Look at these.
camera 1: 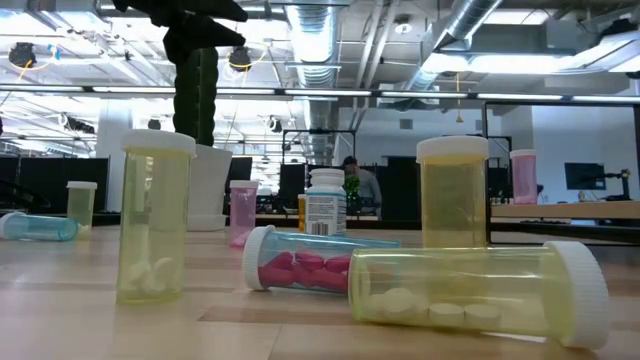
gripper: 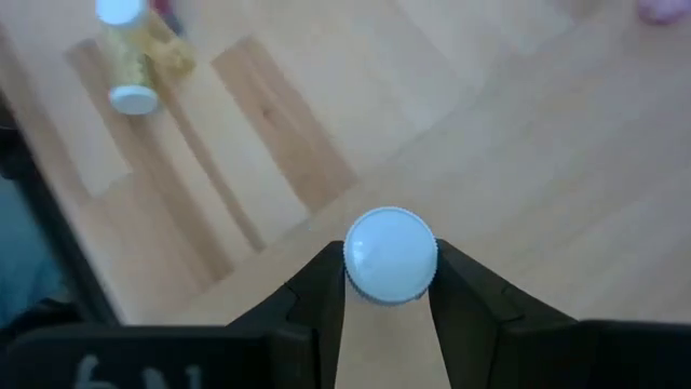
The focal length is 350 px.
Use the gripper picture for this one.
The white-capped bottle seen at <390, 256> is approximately 25 millimetres in width.
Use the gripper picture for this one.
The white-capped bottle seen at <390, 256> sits 93 millimetres from the camera.
